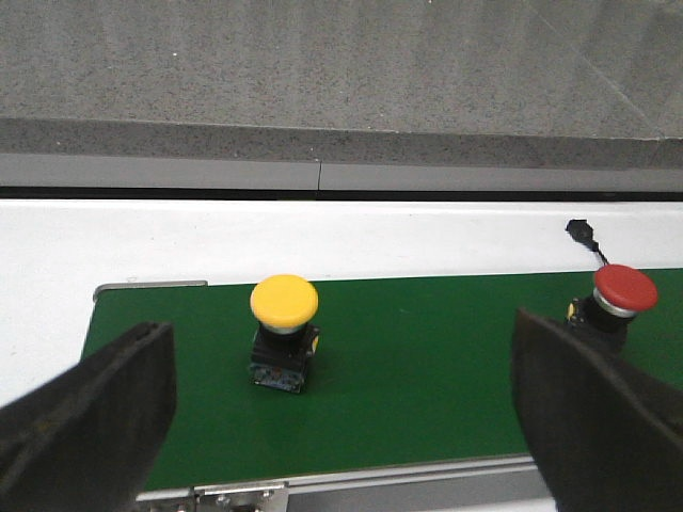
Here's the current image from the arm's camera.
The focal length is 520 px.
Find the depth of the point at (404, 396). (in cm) Roughly 34.0 centimeters.
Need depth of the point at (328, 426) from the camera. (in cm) It's roughly 31.9 centimeters from the lens.
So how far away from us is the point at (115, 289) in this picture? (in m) About 0.382 meters from the camera.
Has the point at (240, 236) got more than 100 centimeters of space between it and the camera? no
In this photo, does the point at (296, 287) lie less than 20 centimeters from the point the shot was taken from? no
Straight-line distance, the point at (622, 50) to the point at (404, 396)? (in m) The distance is about 0.671 meters.
